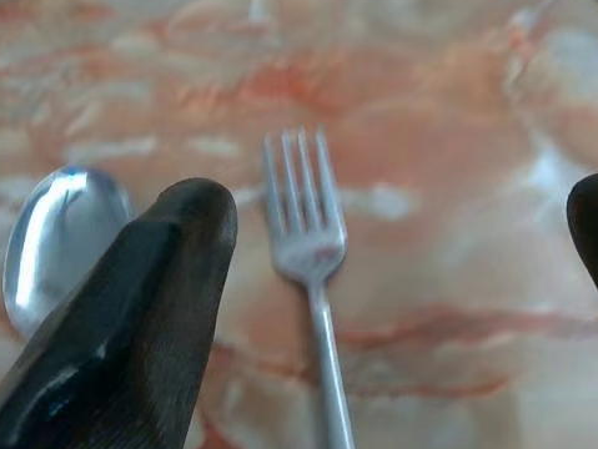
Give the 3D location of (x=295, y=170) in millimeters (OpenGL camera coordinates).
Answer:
(-1, 21, -186)

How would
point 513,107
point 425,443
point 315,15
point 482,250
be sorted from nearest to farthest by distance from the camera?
point 425,443, point 482,250, point 513,107, point 315,15

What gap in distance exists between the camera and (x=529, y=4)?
242 millimetres

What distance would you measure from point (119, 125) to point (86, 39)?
7.8 cm

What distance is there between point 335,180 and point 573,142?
0.303 feet

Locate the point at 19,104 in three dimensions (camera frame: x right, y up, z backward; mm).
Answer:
(-127, 55, -229)

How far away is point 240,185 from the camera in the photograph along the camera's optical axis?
0.603 ft

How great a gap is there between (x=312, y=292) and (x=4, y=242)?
0.111m

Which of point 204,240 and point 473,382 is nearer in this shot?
point 204,240

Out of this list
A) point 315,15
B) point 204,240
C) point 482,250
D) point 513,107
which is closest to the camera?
point 204,240

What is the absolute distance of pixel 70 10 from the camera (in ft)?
0.917

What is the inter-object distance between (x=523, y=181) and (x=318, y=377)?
0.329ft

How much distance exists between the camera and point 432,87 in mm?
208

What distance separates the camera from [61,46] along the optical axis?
25.6 centimetres

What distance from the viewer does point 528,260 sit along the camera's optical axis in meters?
0.154

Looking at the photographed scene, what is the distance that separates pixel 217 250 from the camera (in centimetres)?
9.4

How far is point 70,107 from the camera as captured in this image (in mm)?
224

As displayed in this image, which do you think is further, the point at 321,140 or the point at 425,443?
the point at 321,140

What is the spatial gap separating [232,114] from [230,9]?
0.088 m

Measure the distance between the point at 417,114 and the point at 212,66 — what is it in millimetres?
100

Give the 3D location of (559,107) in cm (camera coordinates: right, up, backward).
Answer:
(10.6, 4.8, -19.3)

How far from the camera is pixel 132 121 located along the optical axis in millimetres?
213

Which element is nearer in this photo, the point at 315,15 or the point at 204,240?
the point at 204,240
